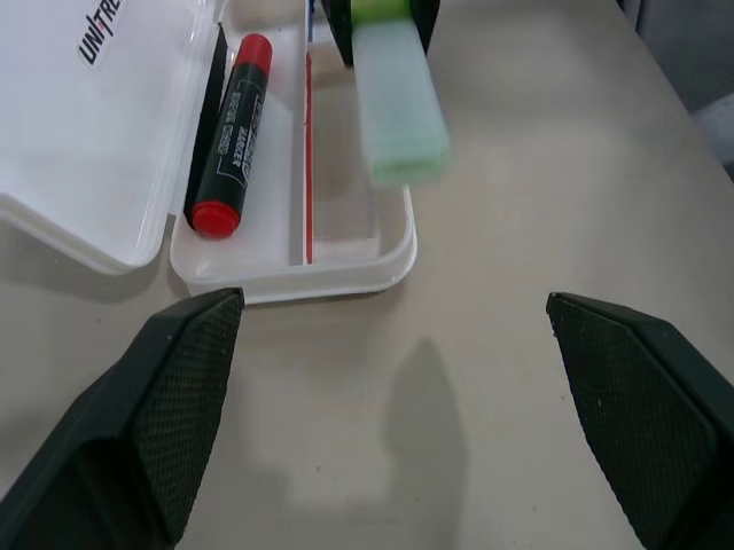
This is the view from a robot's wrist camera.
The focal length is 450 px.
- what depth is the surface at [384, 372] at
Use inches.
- 6.0 inches
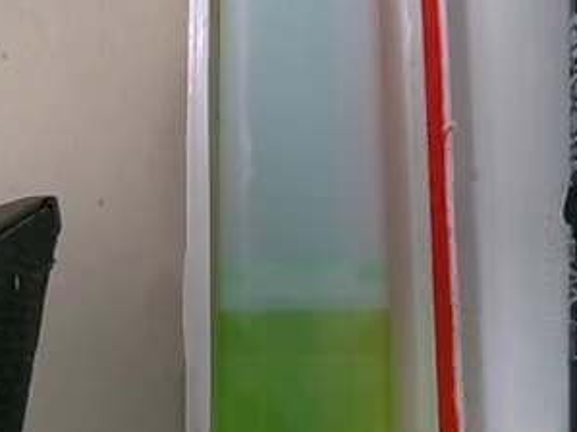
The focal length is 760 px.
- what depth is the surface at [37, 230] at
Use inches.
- 3.7 inches
